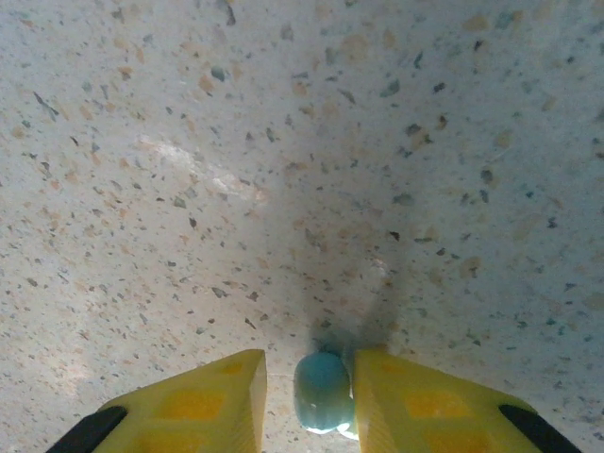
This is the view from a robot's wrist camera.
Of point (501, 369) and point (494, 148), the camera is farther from point (501, 369).
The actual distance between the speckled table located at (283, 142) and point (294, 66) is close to 1.4 centimeters.
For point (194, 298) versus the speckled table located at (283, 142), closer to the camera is the speckled table located at (283, 142).
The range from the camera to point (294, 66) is 6.5 centimeters.
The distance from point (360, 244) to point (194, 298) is 5.0 centimeters.
